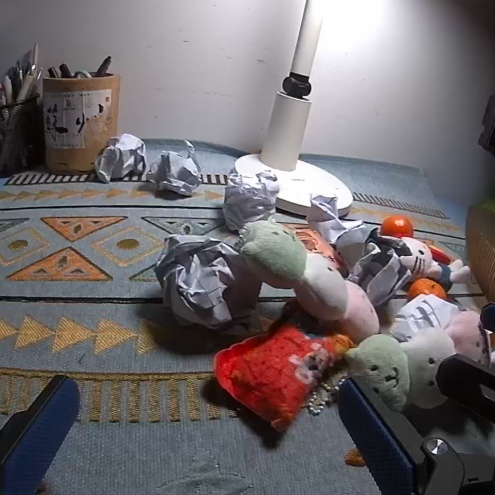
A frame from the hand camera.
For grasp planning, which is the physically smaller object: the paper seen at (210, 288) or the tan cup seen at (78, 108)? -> The paper
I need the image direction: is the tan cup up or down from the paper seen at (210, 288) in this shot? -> Up
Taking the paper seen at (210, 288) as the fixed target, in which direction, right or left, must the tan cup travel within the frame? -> Right
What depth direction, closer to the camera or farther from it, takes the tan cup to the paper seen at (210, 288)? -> Closer
